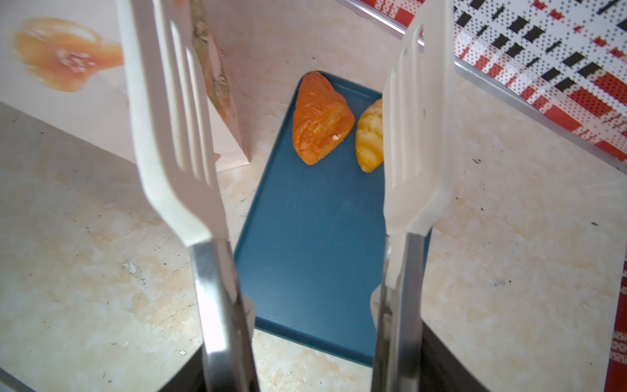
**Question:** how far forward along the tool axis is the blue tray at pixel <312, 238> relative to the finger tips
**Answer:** 19.9cm

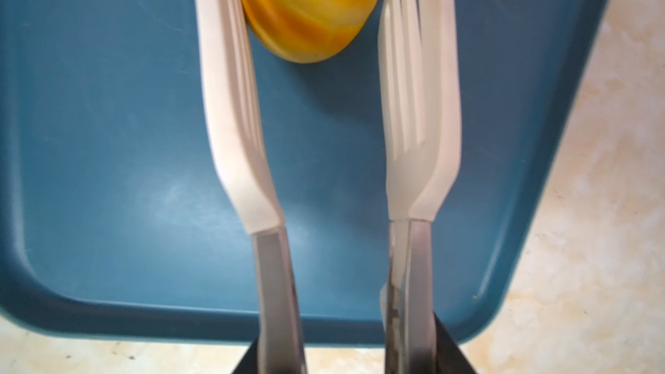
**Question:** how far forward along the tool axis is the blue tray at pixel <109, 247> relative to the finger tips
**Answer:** 3.8cm

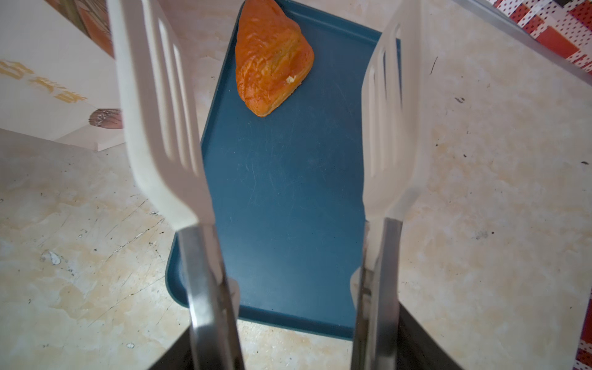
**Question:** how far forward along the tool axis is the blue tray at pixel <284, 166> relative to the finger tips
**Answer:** 18.3cm

